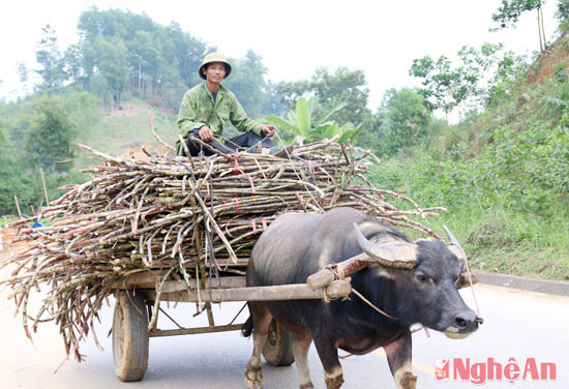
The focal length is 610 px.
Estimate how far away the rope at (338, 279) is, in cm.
323.2
